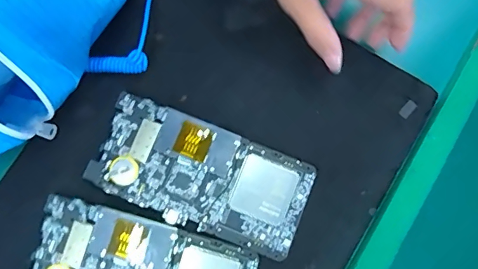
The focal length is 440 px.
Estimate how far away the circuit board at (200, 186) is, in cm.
32.5
